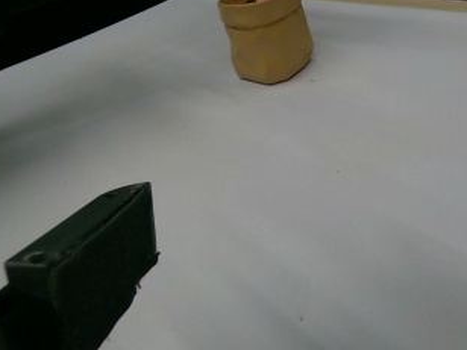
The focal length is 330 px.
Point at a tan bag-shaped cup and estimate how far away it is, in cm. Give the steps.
Pixel: (267, 28)
Opposite edges: (230, 43), (307, 24)
Size in pixels = sqrt((307 - 230)**2 + (43 - 24)**2) = 79 px
True size ~ 7.4 cm
Distance from the camera = focal length * true size / size in pixels = 330 * 7.4 / 79 = 30.9 cm
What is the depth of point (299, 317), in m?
0.157
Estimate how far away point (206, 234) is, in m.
0.203
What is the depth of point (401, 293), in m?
0.157
